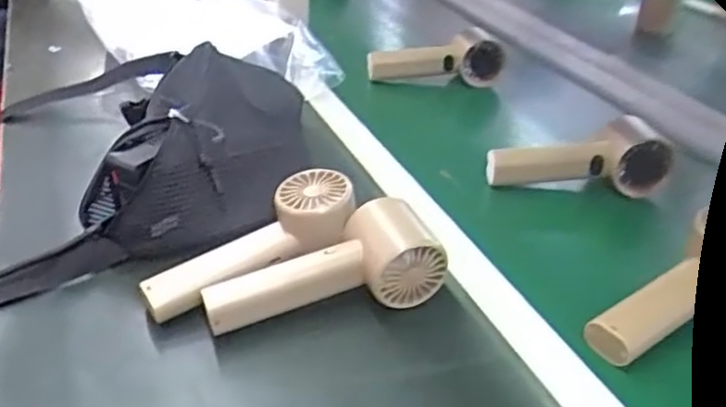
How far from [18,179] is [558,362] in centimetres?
60.6

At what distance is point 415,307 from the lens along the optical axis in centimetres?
47.8

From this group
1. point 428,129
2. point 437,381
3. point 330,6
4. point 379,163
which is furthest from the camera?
point 330,6

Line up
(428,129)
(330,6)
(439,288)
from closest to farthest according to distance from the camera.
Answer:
(439,288) → (428,129) → (330,6)

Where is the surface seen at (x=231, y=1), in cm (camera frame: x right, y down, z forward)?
(-15.5, -23.9, 83.0)

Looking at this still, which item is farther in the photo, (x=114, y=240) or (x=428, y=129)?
(x=428, y=129)

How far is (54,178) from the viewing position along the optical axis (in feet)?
2.513

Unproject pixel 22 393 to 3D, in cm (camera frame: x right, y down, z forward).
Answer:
(-20.5, 11.5, 42.4)

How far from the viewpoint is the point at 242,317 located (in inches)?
17.59

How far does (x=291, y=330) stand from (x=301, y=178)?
0.364 ft

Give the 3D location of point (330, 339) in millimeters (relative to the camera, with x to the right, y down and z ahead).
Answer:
(-21, 88, 455)

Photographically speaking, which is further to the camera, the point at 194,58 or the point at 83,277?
the point at 194,58

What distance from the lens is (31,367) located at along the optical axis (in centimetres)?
44.0

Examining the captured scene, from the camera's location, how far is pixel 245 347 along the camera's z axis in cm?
45.7

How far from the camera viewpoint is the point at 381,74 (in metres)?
0.828

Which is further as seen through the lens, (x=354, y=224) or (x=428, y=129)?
(x=428, y=129)

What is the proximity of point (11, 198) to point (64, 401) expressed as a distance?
1.412 ft

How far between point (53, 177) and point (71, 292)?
310mm

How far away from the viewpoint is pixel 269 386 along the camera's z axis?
0.421 meters

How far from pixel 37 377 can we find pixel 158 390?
0.252 ft

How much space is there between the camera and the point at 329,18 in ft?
3.686

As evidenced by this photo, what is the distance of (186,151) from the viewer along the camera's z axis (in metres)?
0.520

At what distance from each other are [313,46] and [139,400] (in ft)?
1.537
